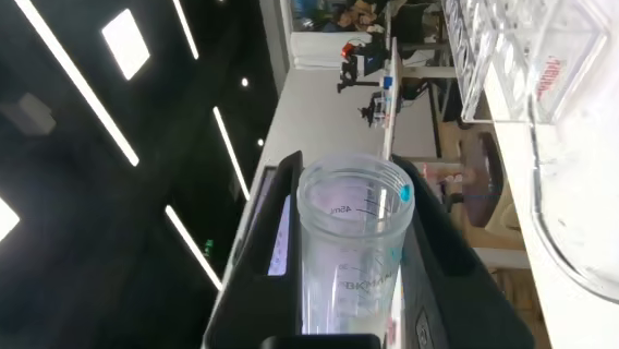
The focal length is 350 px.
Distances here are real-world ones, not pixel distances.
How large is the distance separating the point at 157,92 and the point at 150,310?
2.805 m

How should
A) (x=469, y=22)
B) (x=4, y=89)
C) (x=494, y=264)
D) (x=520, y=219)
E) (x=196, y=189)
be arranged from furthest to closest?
(x=196, y=189)
(x=4, y=89)
(x=494, y=264)
(x=520, y=219)
(x=469, y=22)

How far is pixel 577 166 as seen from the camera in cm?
24.6

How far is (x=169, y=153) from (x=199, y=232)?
1.396 meters

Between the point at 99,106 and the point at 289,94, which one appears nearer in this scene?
the point at 99,106

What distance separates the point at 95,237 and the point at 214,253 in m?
2.296

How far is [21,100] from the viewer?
2.931 meters

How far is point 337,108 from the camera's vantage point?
4502 millimetres

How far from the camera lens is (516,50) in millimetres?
297

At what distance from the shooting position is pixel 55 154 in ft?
10.852

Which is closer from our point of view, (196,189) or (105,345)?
(105,345)

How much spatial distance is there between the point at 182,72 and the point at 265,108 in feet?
7.505

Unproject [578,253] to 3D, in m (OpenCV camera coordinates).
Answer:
(0.187, 0.055, 0.238)

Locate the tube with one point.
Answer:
(349, 248)

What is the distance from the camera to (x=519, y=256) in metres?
1.464

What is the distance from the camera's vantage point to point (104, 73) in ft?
12.284

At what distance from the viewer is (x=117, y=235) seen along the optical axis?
4.007 m

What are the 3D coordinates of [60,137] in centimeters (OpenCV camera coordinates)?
(-234.4, -34.3, 334.4)
